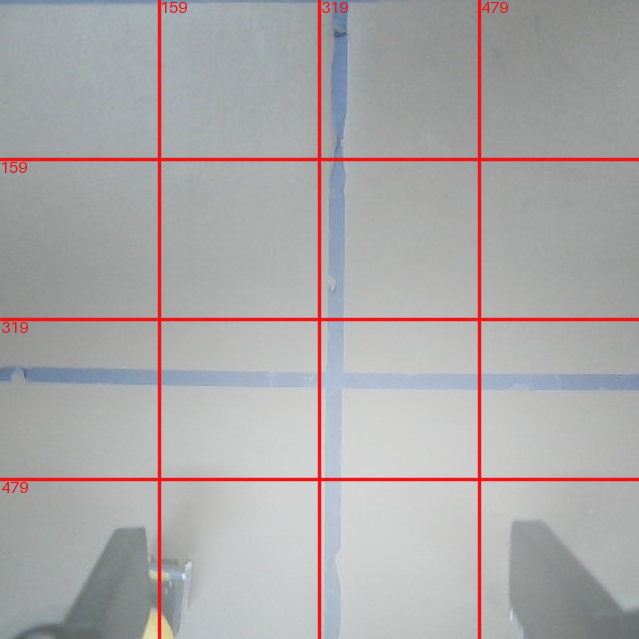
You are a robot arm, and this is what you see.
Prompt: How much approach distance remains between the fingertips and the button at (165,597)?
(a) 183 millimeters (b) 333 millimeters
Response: (a)

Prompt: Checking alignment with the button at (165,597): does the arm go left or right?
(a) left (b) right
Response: (a)

